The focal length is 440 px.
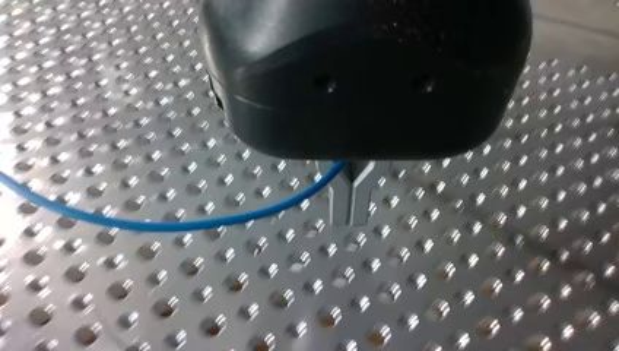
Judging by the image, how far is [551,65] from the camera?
0.32m

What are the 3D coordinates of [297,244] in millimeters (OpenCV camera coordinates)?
(-7, 26, 196)

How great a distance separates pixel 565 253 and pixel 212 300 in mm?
159

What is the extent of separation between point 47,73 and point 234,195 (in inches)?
5.78

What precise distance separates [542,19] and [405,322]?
1.006 feet

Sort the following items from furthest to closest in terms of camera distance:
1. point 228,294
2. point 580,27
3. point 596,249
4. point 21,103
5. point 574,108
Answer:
point 580,27 → point 574,108 → point 21,103 → point 596,249 → point 228,294

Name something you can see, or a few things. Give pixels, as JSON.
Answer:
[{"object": "blue cable", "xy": [181, 225]}]

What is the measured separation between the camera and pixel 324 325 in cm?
17.2

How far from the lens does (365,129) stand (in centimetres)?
9.2

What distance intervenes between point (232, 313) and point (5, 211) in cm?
11.3

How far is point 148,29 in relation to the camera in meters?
0.30

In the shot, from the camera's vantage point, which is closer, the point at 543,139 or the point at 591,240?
the point at 591,240

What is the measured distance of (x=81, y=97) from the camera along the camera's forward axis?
25.1 centimetres

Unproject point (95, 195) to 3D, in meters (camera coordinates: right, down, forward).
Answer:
(-0.100, 0.005, 0.206)

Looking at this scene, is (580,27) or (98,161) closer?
(98,161)

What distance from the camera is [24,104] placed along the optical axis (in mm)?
243

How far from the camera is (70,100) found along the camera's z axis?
248mm

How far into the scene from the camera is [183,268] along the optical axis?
18.4 cm
